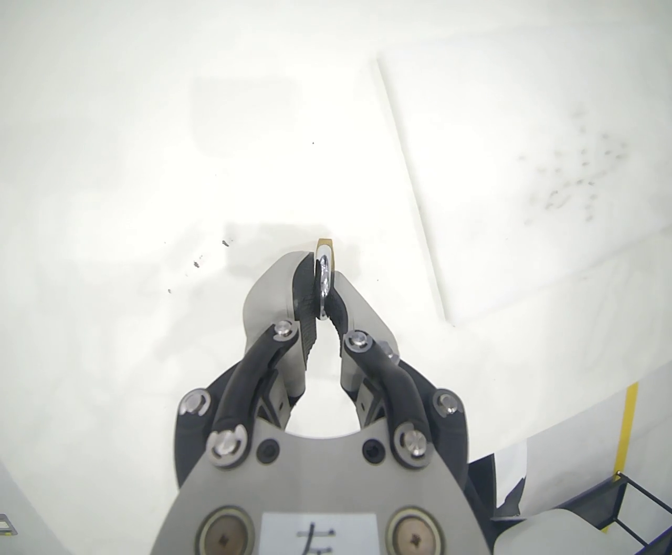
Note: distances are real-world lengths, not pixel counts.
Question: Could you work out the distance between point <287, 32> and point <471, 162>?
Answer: 15.0 centimetres

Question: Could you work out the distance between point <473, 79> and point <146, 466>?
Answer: 38.5 centimetres

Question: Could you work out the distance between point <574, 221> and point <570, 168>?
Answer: 4.4 centimetres

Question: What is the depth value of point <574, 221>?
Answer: 20.2 centimetres

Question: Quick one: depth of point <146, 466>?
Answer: 19.0 centimetres

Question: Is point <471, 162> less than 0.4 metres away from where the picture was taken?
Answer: yes

